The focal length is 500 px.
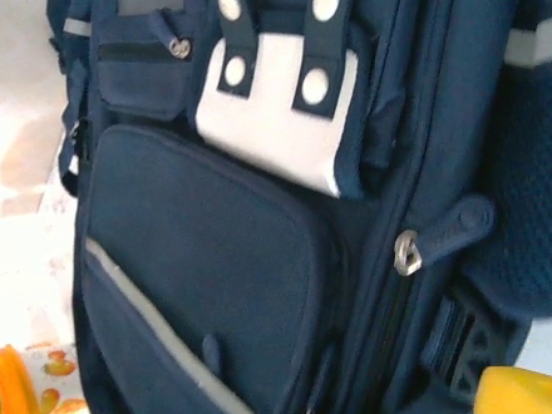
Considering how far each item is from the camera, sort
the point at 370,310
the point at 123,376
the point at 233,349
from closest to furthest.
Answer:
the point at 370,310
the point at 233,349
the point at 123,376

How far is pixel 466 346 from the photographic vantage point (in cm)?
16.1

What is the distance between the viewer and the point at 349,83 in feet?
0.632

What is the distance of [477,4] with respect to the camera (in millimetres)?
159

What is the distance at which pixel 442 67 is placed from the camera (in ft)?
0.557

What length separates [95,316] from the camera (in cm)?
35.9

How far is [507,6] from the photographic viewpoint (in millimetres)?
156

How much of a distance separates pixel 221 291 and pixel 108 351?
0.154m

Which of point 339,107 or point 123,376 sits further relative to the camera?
point 123,376

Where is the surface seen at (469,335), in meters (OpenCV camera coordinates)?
(0.061, 0.040, 0.161)

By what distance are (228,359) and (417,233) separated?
4.61 inches

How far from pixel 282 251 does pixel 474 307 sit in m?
0.078

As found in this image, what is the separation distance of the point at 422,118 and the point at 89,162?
0.950 feet

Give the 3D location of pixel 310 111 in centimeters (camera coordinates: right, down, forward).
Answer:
(1.4, -4.0, 20.7)

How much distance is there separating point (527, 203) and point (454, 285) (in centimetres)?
3.5

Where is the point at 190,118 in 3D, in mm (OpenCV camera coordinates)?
(-50, -51, 280)

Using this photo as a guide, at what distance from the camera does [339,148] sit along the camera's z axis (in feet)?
0.637

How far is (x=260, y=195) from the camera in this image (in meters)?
0.221

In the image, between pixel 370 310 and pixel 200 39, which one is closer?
pixel 370 310

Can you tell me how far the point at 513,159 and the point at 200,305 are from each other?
0.540 ft

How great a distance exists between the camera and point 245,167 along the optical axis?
0.818ft

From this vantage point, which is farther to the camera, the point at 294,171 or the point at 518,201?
the point at 294,171

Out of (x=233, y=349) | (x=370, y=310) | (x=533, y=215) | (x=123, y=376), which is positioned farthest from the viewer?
(x=123, y=376)
